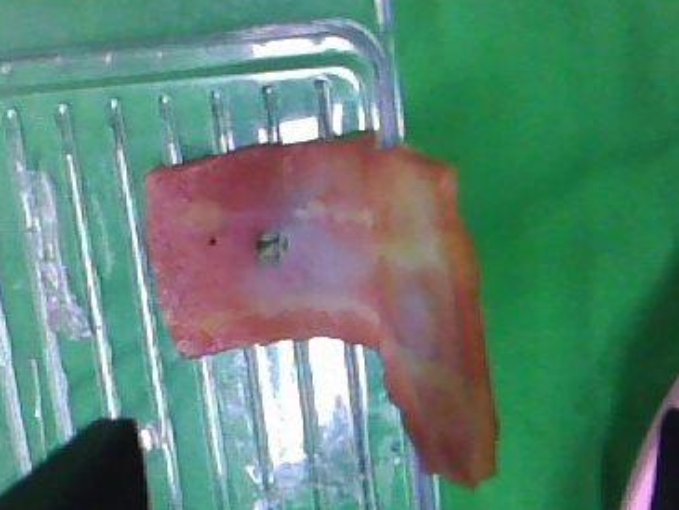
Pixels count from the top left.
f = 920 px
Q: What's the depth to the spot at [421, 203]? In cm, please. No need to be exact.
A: about 12 cm
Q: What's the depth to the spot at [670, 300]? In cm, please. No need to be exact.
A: about 19 cm
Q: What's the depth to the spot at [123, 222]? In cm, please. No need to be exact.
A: about 20 cm
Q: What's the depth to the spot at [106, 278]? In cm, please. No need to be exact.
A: about 20 cm
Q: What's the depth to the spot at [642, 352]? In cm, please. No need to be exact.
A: about 20 cm
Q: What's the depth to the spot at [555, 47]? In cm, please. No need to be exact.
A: about 18 cm
